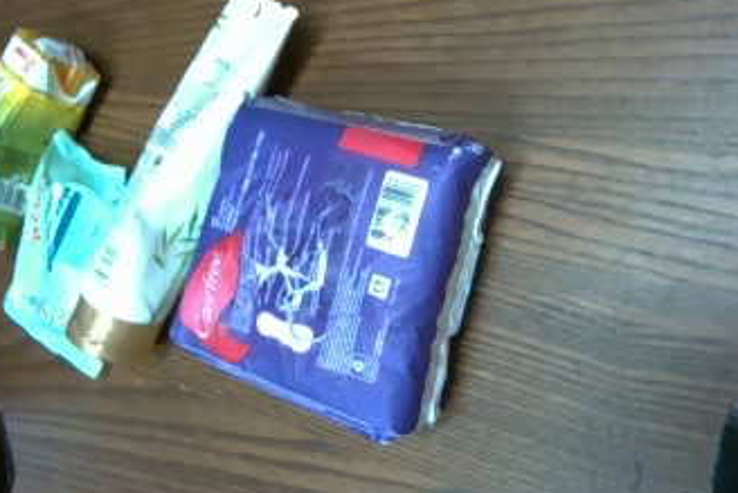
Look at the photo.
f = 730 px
With the gripper as reference, the purple pack sits to the left.
The green packet @ (37, 93) is located 39.5 cm from the end effector's fingertips.
Looking down the gripper's axis, the fingertips are behind the purple pack by 18.9 cm.
Measured left/right from the fingertips, the teal packet @ (77, 187) sits 16.7 cm to the left.
